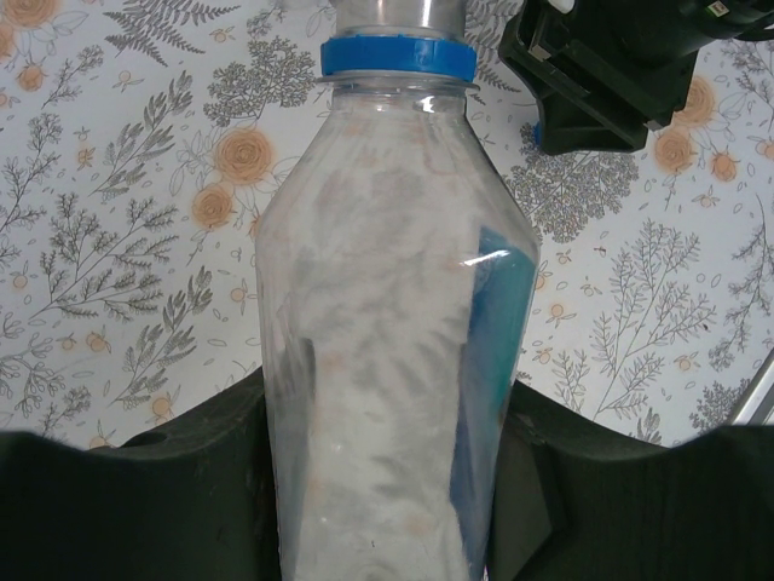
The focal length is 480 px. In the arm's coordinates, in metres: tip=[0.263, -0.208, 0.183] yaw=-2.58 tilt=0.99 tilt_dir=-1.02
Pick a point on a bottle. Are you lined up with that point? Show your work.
Bottle: at (396, 245)
Spot straight below the gripper: (386, 351)
Gap right in the image ≈ 0.001 m
Gap up in the image ≈ 0.017 m
Image right, in the arm's axes = (cos(yaw), sin(yaw)) = (cos(-2.58), sin(-2.58)) = (-0.846, -0.533)
Image up, in the arm's axes = (-sin(yaw), cos(yaw)) = (0.533, -0.846)
Move = gap right × image right + gap up × image up = 0.001 × (-0.846, -0.533) + 0.017 × (0.533, -0.846) = (0.008, -0.015) m
Goal = tip + move = (0.263, -0.208) + (0.008, -0.015) = (0.271, -0.223) m
Distance to move = √(0.008² + (-0.015)²) = 0.017 m
Lined up (within 0.02 m)? 0.017 < 0.02, so yes
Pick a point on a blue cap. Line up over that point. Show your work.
Blue cap: at (347, 53)
Spot straight below the gripper: (386, 351)
Gap right in the image ≈ -0.007 m
Gap up in the image ≈ 0.051 m
Image right, in the arm's axes = (cos(yaw), sin(yaw)) = (cos(-2.58), sin(-2.58)) = (-0.846, -0.533)
Image up, in the arm's axes = (-sin(yaw), cos(yaw)) = (0.533, -0.846)
Move = gap right × image right + gap up × image up = -0.007 × (-0.846, -0.533) + 0.051 × (0.533, -0.846) = (0.033, -0.039) m
Goal = tip + move = (0.263, -0.208) + (0.033, -0.039) = (0.296, -0.247) m
Distance to move = √(0.033² + (-0.039)²) = 0.051 m
Lined up already (within 0.02 m)? 0.051 ≥ 0.02, so no
